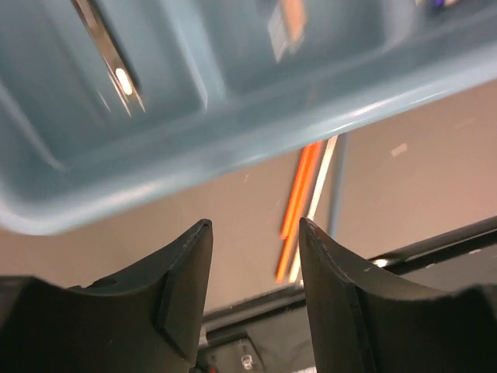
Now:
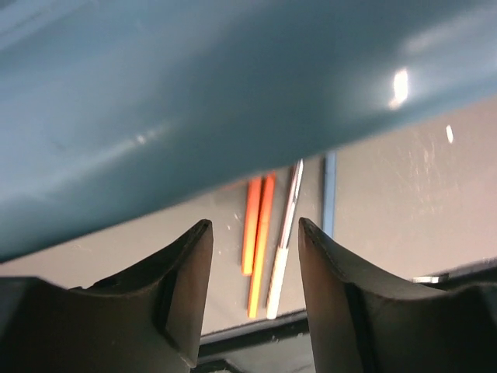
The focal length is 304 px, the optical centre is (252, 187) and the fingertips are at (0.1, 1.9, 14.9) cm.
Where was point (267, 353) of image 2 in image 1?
[282, 324]
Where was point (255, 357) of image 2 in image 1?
[271, 328]
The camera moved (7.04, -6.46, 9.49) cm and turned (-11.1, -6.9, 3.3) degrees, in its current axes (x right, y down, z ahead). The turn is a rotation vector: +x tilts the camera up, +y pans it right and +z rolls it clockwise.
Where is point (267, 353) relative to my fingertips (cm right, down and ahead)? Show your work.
In image 1: (282, 324)
Lens distortion: small
Without the rotation = (282, 324) rotated by (11.1, 6.9, -3.3) degrees = (322, 257)
Disparity in y = 257 − 353 = -96 px
Pixels from centre = 257 − 187 = 70 px
Depth = (focal length × move down − pixels from centre × move ahead) / disparity = (304 × (-6.46) − 70 × 9.49) / (-96) = (-1963.84 − 664.3) / (-96) = -2628.14 / (-96) = 27.4 cm
Right of the camera ≈ 1.4 cm
Down from the camera ≈ 15.2 cm
Offset = (right, down, depth) − fingertips = (1.4, 15.2, 27.4) − (0.1, 1.9, 14.9) = (1.3, 13.3, 12.5) cm
Would the fingertips close on that exact spot? no
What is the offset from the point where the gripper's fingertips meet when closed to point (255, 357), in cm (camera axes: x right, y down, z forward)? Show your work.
In image 1: (271, 328)
Lens distortion: small
Without the rotation = (271, 328) rotated by (11.1, 6.9, -3.3) degrees = (312, 261)
Disparity in y = 261 − 357 = -96 px
Pixels from centre = 261 − 187 = 74 px
Depth = (focal length × move down − pixels from centre × move ahead) / disparity = (304 × (-6.46) − 74 × 9.49) / (-96) = (-1963.84 − 702.26) / (-96) = -2666.1 / (-96) = 27.8 cm
Right of the camera = (x − centre x) × depth / focal length = (255 − 252) × 27.8 / 304 = 0.3 cm
Down from the camera = (y − centre y) × depth / focal length = (357 − 187) × 27.8 / 304 = 15.5 cm
Offset = (right, down, depth) − fingertips = (0.3, 15.5, 27.8) − (0.1, 1.9, 14.9) = (0.2, 13.6, 12.9) cm
Would the fingertips close on that exact spot? no
